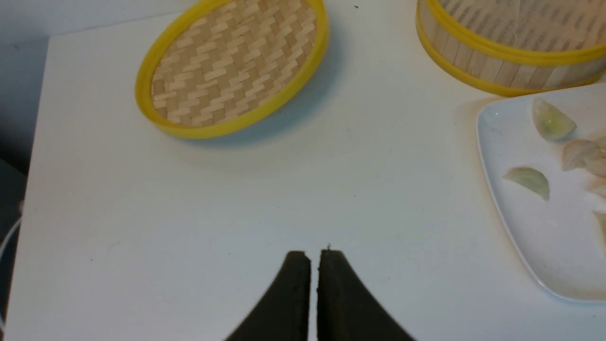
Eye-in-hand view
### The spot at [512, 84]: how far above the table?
24 millimetres

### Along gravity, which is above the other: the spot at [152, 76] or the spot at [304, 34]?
the spot at [304, 34]

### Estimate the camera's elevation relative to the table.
443 millimetres

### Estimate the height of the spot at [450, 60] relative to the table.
23 millimetres

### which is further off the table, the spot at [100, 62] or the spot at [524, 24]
the spot at [524, 24]

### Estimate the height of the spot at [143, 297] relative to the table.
0 millimetres

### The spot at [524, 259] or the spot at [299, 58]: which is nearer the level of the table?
the spot at [524, 259]

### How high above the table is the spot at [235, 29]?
17 millimetres

